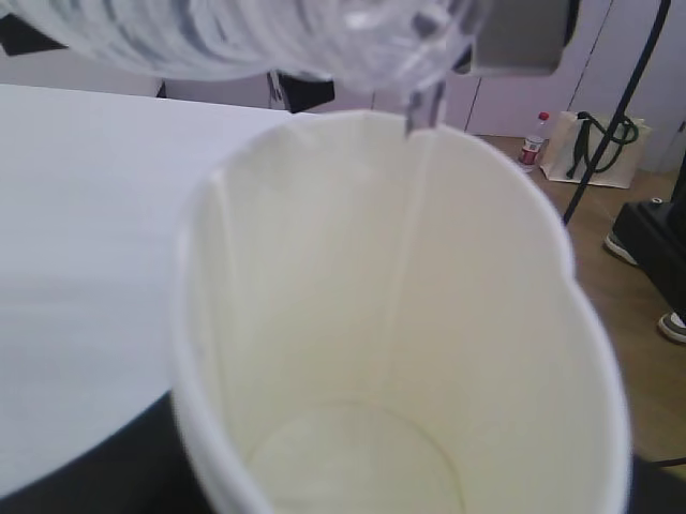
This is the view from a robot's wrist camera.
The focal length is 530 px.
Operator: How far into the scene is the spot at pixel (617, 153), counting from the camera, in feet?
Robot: 6.7 feet.
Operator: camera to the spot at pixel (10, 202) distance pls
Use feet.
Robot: 1.0 feet.
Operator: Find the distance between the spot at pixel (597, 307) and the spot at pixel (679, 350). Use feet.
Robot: 0.7 feet.
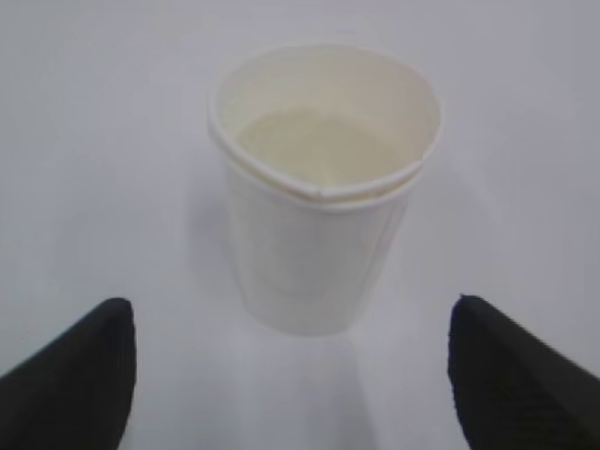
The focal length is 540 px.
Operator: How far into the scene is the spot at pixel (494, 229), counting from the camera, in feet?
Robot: 0.8 feet.
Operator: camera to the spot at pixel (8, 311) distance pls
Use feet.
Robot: 0.6 feet.
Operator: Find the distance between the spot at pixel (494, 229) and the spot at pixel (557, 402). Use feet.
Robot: 0.6 feet.
